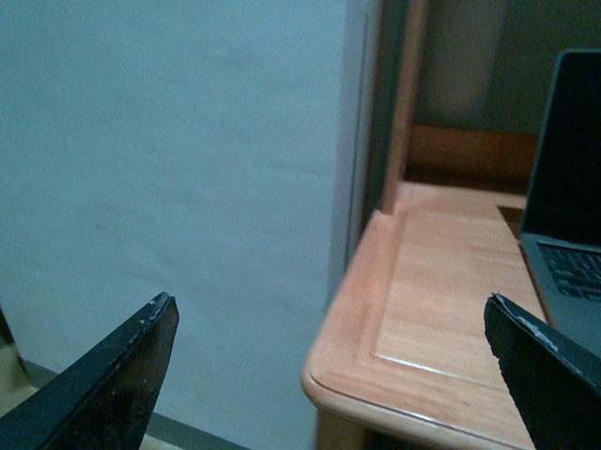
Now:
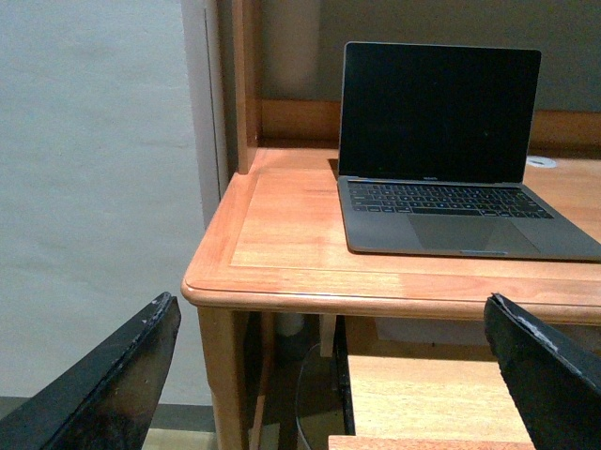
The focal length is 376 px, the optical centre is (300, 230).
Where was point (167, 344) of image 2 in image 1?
on the gripper
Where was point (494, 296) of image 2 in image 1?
on the gripper
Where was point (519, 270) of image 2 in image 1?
out of view
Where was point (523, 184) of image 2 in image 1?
out of view
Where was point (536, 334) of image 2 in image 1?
on the gripper
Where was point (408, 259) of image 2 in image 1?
out of view
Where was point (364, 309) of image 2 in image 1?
out of view
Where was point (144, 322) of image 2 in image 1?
on the gripper
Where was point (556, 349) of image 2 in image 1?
on the gripper
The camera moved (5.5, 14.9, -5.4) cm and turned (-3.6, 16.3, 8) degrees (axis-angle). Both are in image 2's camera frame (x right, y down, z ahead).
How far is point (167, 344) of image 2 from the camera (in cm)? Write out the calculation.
In image 1: it moves with the camera, so can't triangulate
Depth ≈ 9.3 cm
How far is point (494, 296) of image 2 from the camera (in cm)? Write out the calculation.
In image 1: it moves with the camera, so can't triangulate
Depth ≈ 9.6 cm
